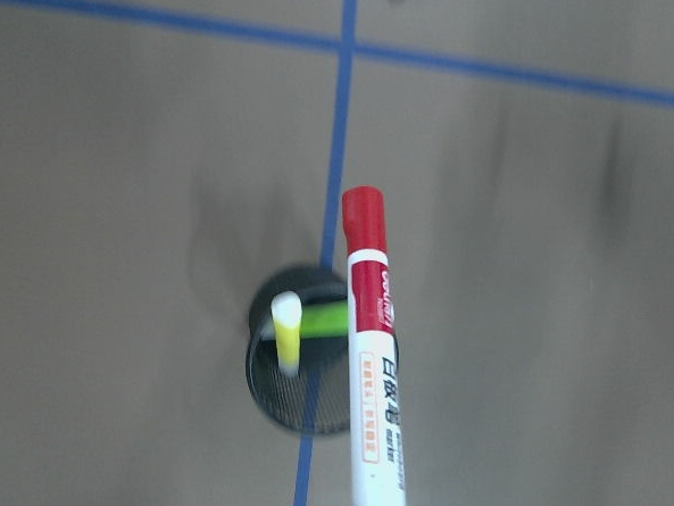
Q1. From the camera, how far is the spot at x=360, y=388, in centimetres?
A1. 16.3

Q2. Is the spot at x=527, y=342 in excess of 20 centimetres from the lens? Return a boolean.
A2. true

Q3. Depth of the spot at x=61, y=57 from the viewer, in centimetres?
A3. 34.8

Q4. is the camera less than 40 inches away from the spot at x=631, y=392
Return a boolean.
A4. true

